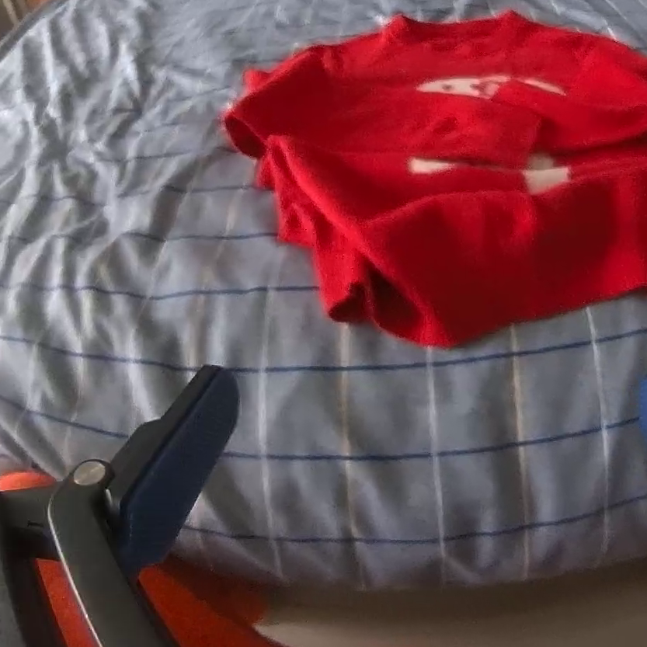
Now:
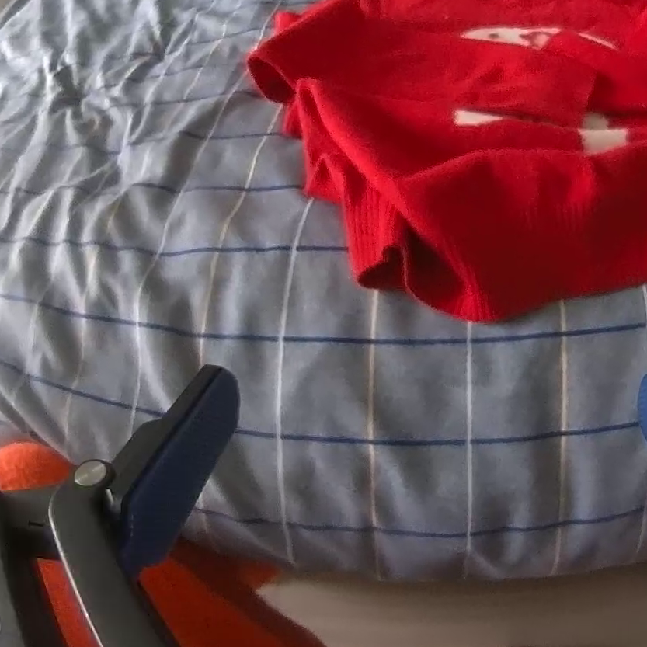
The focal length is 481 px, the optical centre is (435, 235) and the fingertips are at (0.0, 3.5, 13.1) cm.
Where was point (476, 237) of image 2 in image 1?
[431, 272]
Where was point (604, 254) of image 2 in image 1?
[549, 281]
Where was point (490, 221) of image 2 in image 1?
[443, 258]
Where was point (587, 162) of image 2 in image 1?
[529, 201]
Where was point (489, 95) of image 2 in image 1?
[442, 144]
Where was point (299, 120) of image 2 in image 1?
[271, 173]
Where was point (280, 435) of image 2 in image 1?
[265, 456]
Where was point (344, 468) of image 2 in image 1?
[324, 484]
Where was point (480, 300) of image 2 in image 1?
[438, 328]
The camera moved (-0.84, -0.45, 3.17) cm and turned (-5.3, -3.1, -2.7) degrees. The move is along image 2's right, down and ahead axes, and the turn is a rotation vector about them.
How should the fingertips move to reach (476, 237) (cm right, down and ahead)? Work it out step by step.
In image 1: (431, 272)
Lens distortion: small
Without the rotation = (431, 272) rotated by (5.3, 3.1, 2.7) degrees = (456, 228)
Parallax in x = 456 - 476 = -20 px
Pixels from centre = 456 - 435 = 21 px
Depth = (focal length * move right - pixels from centre * move ahead) / parallax = (481 * (-0.84) - 21 * 3.17) / (-20) = (-404.04 - 66.57) / (-20) = -470.61 / (-20) = 23.5 cm
Right of the camera = (x - centre x) * depth / focal length = (476 - 435) * 23.5 / 481 = 2.0 cm
Down from the camera = (y - centre y) * depth / focal length = (237 - 235) * 23.5 / 481 = 0.1 cm
Offset = (right, down, depth) - fingertips = (2.0, 0.1, 23.5) - (0.0, 3.5, 13.1) = (2.0, -3.4, 10.4) cm
Would closing now pinch that exact spot? no
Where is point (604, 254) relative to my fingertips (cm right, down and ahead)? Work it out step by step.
In image 1: (549, 281)
Lens distortion: too large to triangulate
Estimated depth ~ 24.1 cm
Right of the camera ~ 8.9 cm
Down from the camera ~ 1.0 cm
Offset = (right, down, depth) - fingertips = (8.9, 1.0, 24.1) - (0.0, 3.5, 13.1) = (8.9, -2.5, 11.0) cm
Would closing now pinch that exact spot? no
